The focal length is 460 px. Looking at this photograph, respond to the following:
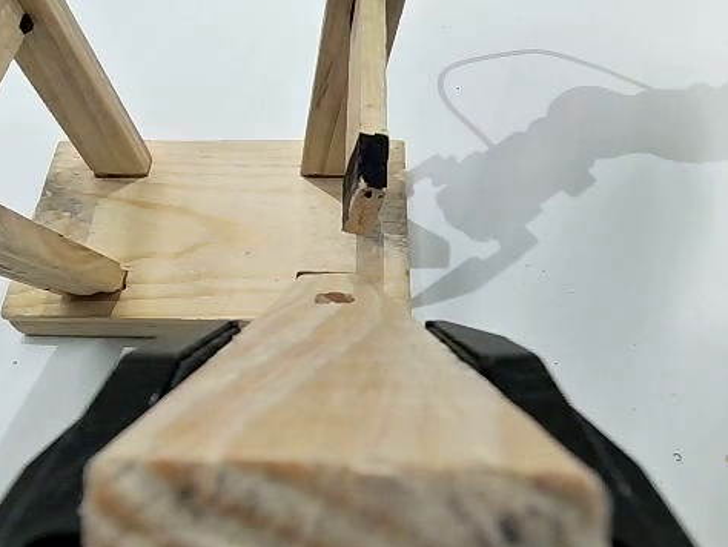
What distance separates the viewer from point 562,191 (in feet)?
1.09

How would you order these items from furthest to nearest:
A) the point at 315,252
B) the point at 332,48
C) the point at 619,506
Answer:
the point at 315,252 > the point at 332,48 > the point at 619,506

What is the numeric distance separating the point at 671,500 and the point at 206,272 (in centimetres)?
27.2

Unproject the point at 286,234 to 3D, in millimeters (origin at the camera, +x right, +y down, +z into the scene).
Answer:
(-47, -23, 276)

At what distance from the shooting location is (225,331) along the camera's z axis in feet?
0.30

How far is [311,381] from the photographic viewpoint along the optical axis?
0.223 ft

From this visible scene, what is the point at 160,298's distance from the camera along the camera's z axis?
0.810 feet

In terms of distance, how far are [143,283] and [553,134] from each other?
0.30 meters

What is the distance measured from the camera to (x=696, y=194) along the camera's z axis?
0.33 m

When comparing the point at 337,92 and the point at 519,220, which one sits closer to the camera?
the point at 337,92

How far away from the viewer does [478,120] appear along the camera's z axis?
1.181 ft

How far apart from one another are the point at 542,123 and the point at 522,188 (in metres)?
0.06

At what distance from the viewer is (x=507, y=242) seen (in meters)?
0.31

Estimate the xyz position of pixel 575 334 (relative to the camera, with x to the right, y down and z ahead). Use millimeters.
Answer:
(124, 36, 284)

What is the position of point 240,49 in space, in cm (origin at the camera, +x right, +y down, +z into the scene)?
(-10.3, -18.4, 39.1)

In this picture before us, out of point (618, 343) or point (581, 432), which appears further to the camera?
point (618, 343)

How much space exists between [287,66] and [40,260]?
0.26m

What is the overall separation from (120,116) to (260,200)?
0.289 ft

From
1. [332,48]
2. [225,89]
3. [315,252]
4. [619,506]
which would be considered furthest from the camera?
[225,89]

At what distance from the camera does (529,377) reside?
0.07 metres

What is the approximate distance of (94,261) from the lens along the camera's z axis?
0.757 feet

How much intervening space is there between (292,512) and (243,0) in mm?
468
